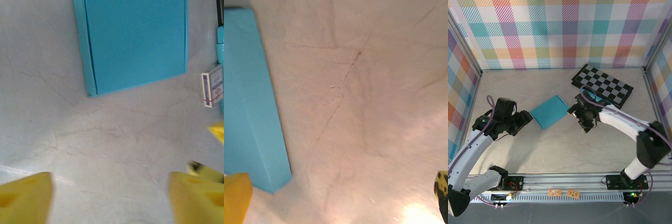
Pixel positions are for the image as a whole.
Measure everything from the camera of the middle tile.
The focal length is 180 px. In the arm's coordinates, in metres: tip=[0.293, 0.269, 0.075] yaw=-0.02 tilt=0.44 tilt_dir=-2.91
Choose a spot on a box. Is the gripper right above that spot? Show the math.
Box: pixel (234, 93)
Going straight down, the gripper lands at: (375, 117)
Offset right in the image ≈ -0.109 m
Offset up in the image ≈ 0.016 m
Image right, in the arm's axes = (cos(yaw), sin(yaw)) = (cos(-0.02), sin(-0.02)) = (1.000, -0.020)
Image up, in the arm's axes = (-sin(yaw), cos(yaw)) = (0.020, 1.000)
Move = offset right × image right + offset up × image up = -0.109 × (1.000, -0.020) + 0.016 × (0.020, 1.000) = (-0.109, 0.018) m
Target = tip + move = (0.293, 0.269) + (-0.109, 0.018) = (0.184, 0.287) m
Length of the move = √((-0.109)² + 0.018²) = 0.110 m
Lined up (within 0.02 m)? 0.110 ≥ 0.02, so no
